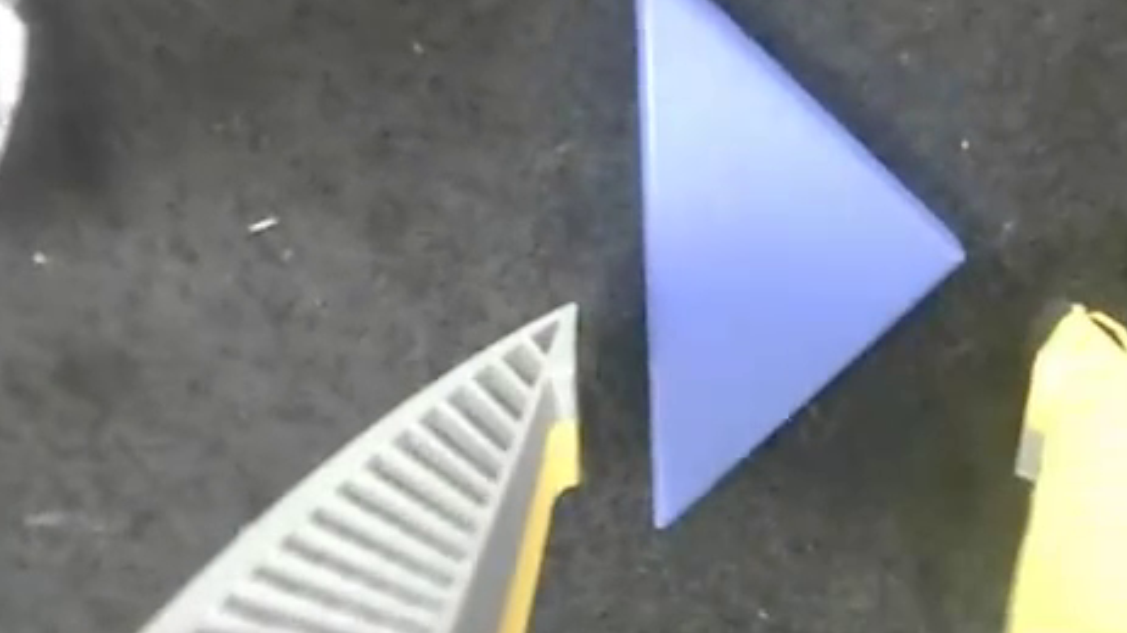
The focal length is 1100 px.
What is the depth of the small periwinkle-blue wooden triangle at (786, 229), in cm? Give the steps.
Real size ≈ 3.3 cm
Edges: (644, 235), (944, 223)
Size in the image = √((944 − 644)² + (235 − 223)²) = 300 px
Depth = focal length × real size ÷ size in the image = 1100 × 3.3 ÷ 300 = 12.1 cm
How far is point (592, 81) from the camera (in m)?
0.121
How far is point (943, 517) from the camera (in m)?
0.136
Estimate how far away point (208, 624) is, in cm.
8.1
